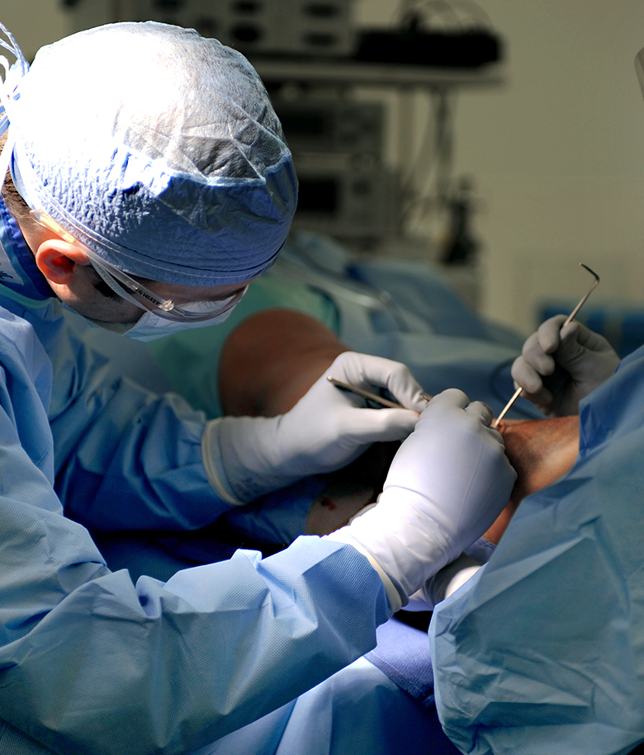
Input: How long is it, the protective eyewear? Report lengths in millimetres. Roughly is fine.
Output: 166 mm
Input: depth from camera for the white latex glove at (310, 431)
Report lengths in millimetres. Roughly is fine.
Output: 976 mm
